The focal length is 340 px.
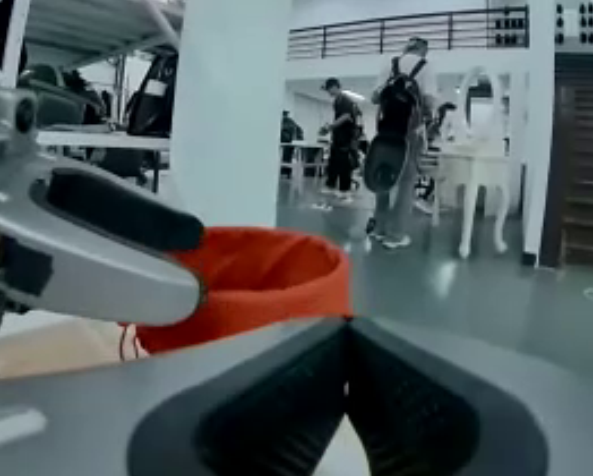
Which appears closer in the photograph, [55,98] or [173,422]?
[173,422]

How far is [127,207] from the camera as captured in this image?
205 millimetres

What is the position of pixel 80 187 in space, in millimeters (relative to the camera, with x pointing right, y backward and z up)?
(-125, -185, 24)

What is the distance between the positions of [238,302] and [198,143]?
0.781 meters

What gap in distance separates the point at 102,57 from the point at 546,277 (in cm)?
291.1

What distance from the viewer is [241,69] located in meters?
0.859

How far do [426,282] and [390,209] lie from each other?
2.442 ft

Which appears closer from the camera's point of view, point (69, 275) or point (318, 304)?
point (69, 275)

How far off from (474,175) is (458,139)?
0.718 meters

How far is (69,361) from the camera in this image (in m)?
0.408

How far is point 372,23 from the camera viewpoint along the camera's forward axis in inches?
228.71

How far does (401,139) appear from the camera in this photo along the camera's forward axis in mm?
2257

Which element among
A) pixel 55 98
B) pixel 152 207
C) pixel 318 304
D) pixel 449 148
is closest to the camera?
pixel 152 207

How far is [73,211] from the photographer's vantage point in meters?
0.188

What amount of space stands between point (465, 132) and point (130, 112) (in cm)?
271.9

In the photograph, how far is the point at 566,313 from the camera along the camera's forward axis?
4.792 ft

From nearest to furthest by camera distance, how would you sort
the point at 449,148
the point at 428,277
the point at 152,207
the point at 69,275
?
the point at 69,275, the point at 152,207, the point at 428,277, the point at 449,148

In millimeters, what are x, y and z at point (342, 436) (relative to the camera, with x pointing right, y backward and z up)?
(41, -337, -202)

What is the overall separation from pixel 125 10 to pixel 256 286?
1.048m

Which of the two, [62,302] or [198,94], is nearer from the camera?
[62,302]

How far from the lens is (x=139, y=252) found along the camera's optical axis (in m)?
0.136

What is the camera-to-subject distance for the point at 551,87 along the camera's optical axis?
1.735 meters

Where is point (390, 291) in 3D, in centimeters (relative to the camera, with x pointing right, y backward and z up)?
(53.8, -198.0, -32.3)
